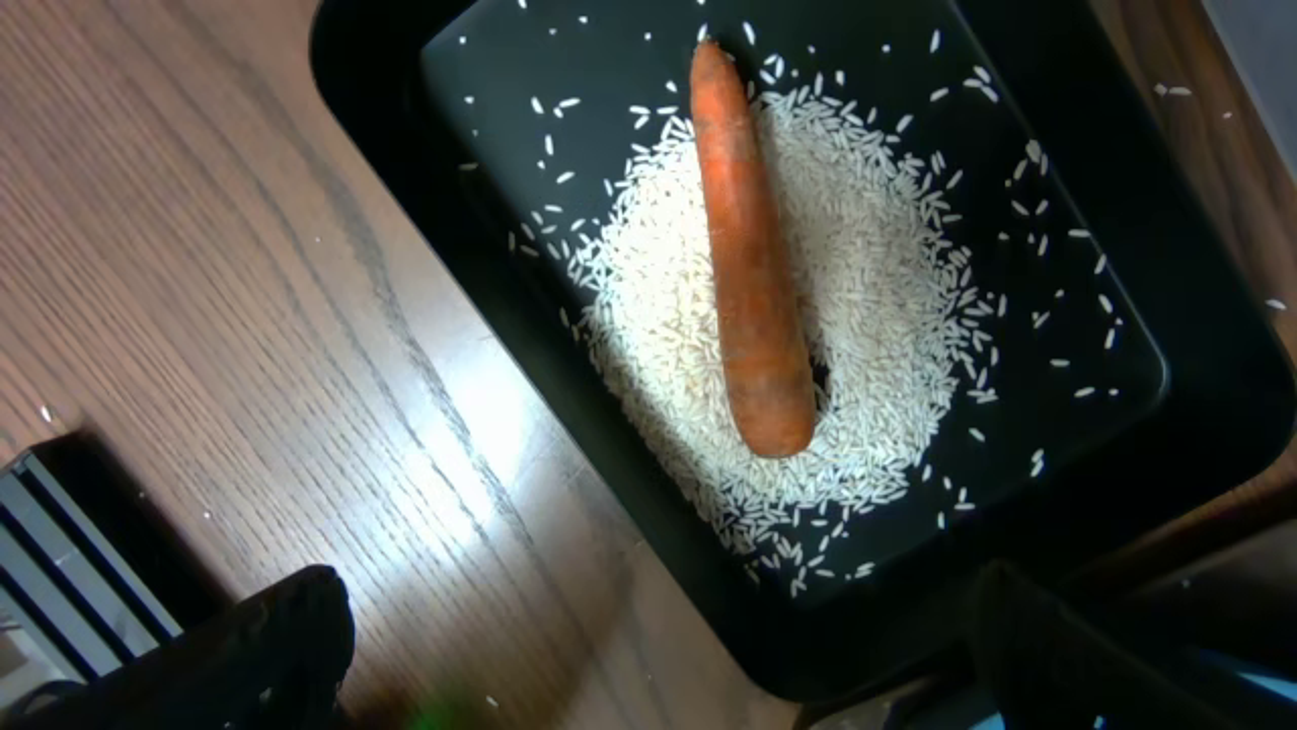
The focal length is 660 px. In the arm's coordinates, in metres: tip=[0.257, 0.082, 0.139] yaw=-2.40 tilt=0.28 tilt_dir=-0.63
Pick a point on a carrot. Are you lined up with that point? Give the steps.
Carrot: pixel (763, 345)
Spot straight below the gripper: (673, 385)
Gap right in the image ≈ 0.029 m
Gap up in the image ≈ 0.020 m
Image right, in the arm's axes = (cos(yaw), sin(yaw)) = (cos(-2.40), sin(-2.40)) = (-0.737, -0.675)
Image up, in the arm's axes = (-sin(yaw), cos(yaw)) = (0.675, -0.737)
Move = gap right × image right + gap up × image up = 0.029 × (-0.737, -0.675) + 0.020 × (0.675, -0.737) = (-0.008, -0.034) m
Target = tip + move = (0.257, 0.082) + (-0.008, -0.034) = (0.249, 0.048) m
Distance to move = √((-0.008)² + (-0.034)²) = 0.035 m
Lined up (within 0.02 m)? 0.035 ≥ 0.02, so no
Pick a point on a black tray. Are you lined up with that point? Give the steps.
Black tray: pixel (1196, 366)
Spot straight below the gripper: (673, 385)
Gap right in the image ≈ 0.171 m
Gap up in the image ≈ 0.014 m
Image right, in the arm's axes = (cos(yaw), sin(yaw)) = (cos(-2.40), sin(-2.40)) = (-0.737, -0.675)
Image up, in the arm's axes = (-sin(yaw), cos(yaw)) = (0.675, -0.737)
Move = gap right × image right + gap up × image up = 0.171 × (-0.737, -0.675) + 0.014 × (0.675, -0.737) = (-0.117, -0.126) m
Target = tip + move = (0.257, 0.082) + (-0.117, -0.126) = (0.140, -0.044) m
Distance to move = √((-0.117)² + (-0.126)²) = 0.172 m
Lined up (within 0.02 m)? 0.172 ≥ 0.02, so no
